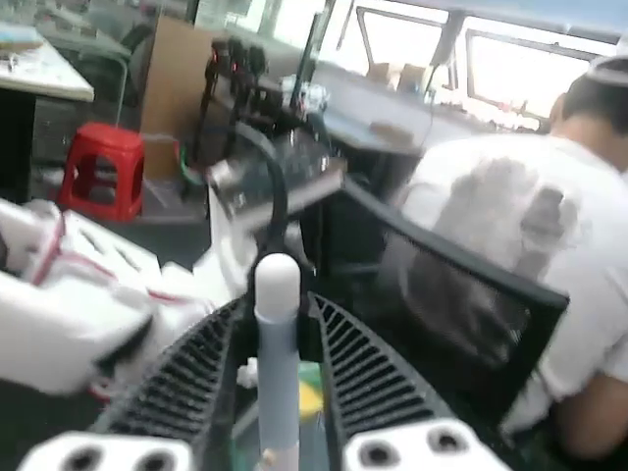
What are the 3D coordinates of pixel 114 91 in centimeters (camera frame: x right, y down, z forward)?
(-92.0, -65.0, 212.5)

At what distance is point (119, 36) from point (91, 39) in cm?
12.0

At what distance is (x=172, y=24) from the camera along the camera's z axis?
6.760 feet

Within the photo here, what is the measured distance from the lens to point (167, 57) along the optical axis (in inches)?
82.60

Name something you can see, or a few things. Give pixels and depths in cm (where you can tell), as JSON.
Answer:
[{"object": "gripped pen", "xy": [277, 373], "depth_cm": 13.2}, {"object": "small red plastic stool", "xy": [97, 166]}]

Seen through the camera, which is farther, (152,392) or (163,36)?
(163,36)

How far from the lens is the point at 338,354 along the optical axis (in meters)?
0.104

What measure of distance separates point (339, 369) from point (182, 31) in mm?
2282

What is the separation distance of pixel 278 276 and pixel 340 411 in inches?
1.63

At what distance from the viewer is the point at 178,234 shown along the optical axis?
0.648 m

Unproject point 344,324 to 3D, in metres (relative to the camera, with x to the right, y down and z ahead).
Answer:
(0.009, 0.024, 0.113)

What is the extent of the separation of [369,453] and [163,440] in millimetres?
37

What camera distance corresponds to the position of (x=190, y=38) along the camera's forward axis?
2.116 m

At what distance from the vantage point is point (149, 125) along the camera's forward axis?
7.137 ft

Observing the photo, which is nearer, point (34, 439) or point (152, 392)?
point (152, 392)

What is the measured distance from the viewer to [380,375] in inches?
3.83

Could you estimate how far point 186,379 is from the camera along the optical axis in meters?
0.095
